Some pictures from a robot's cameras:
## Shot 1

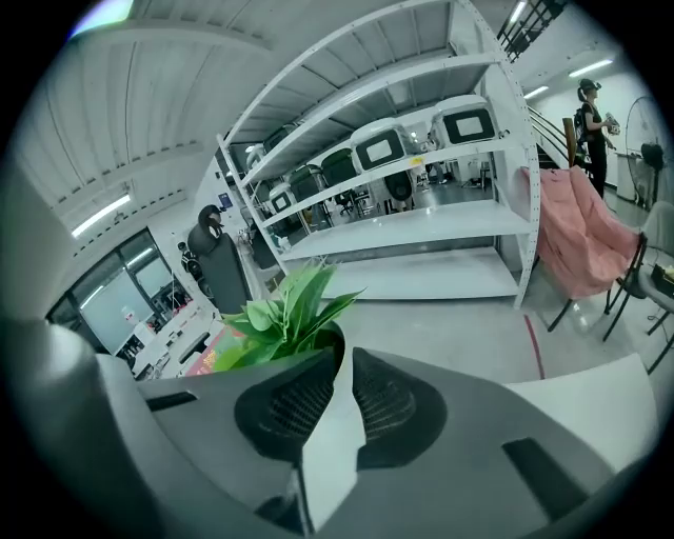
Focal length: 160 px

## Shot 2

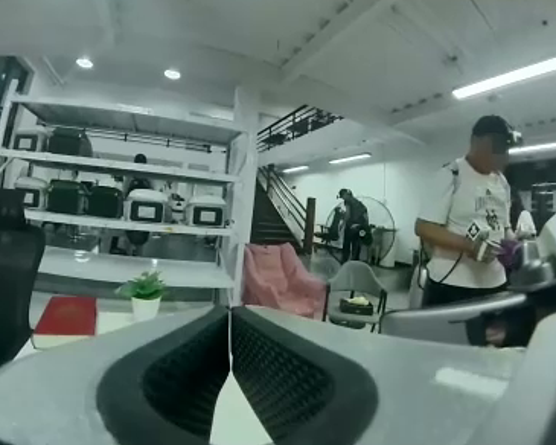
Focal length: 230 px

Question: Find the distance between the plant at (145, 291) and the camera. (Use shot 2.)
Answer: 27.2 inches

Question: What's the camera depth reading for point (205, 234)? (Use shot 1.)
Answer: 20.5 inches

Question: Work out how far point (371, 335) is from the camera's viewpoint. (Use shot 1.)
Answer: 44.8 inches

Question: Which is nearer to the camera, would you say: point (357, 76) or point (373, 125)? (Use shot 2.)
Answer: point (357, 76)

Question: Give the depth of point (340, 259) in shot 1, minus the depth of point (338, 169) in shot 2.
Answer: -161.8 inches

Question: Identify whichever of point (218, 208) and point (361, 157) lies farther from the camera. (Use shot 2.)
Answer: point (361, 157)

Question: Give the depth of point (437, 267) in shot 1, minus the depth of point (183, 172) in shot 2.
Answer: -12.2 inches

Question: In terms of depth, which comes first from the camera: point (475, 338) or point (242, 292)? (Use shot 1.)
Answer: point (242, 292)

